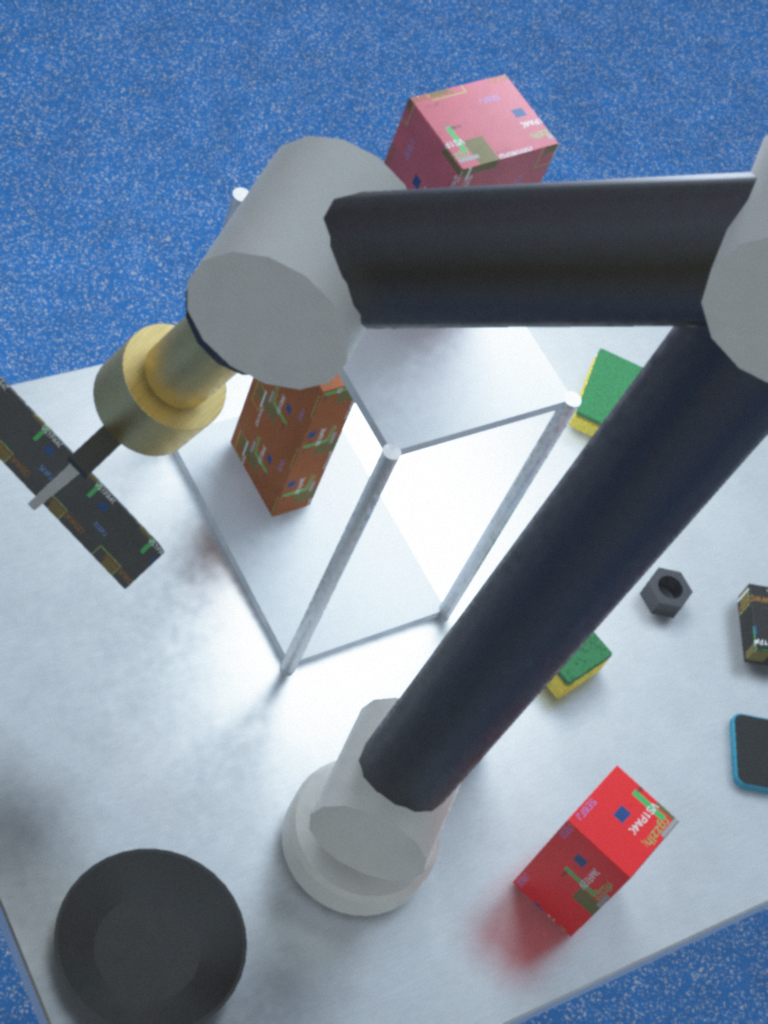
(1) Based on this photo, what's the distance between the nut @ (672, 586) and the spot at (139, 167)? In feet, please.
Solution: 4.5 ft
(2) Depth reading at the nut @ (672, 586)? In feet, please.
Solution: 5.4 ft
(3) Can you tell how far the spot at (389, 152) is from the camera? In feet, please.
Solution: 4.0 ft
(4) Does the camera see the plate @ (150, 939) from a shorter distance than the spot at (212, 513)? True or false?
Solution: true
(5) Checking: how far is the box @ (595, 851) from my camera right now? In feet, please.
Solution: 4.4 ft
(6) distance from camera to the spot at (382, 147)? In feet, please.
Solution: 9.4 ft
(7) I'd like to know which is nearer the camera: the spot at (544, 412) or the spot at (315, 127).
Solution: the spot at (544, 412)
(8) Need depth of the spot at (139, 167) from the camera. In feet, please.
Solution: 8.9 ft
